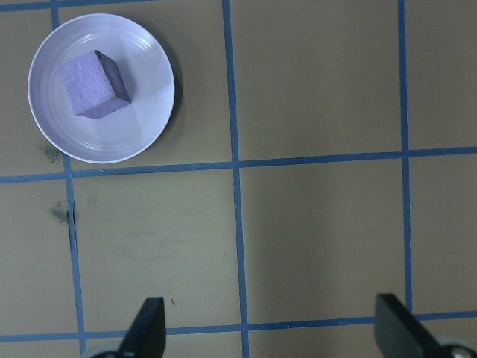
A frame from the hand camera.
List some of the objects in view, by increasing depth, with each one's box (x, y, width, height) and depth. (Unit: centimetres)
- purple foam block: [57, 51, 74, 68], 42.6 cm
- white plate: [28, 13, 146, 150], 48.0 cm

